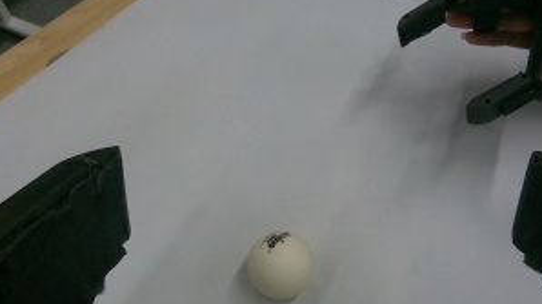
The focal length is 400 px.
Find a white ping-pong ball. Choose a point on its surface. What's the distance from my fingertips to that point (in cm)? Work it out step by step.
Where the fingertips would meet: at (319, 172), depth ≈ 11.2 cm
White ping-pong ball: at (279, 261), depth ≈ 22.3 cm
Ahead = object depth - fingertip depth = 22.3 - 11.2 = 11.1 cm
Right of the fingertips ≈ -1.2 cm
Down from the fingertips ≈ 5.7 cm
Total distance = √(ahead² + right² + down²) = √(11.1² + (-1.2)² + 5.7²) = 12.5 cm
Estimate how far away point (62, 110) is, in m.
0.36
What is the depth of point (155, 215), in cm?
28.6
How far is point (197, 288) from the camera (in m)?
0.25
